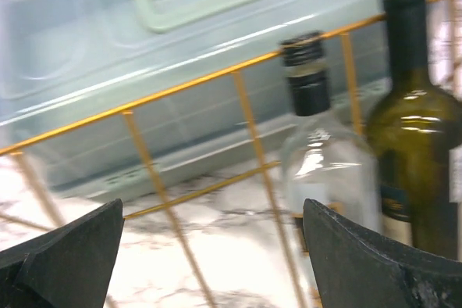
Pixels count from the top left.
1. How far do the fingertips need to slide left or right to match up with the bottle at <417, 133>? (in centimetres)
right: 14.5 centimetres
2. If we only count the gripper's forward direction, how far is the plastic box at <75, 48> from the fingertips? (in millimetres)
146 millimetres
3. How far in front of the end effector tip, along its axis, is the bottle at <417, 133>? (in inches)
3.1 inches
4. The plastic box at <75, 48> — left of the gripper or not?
yes
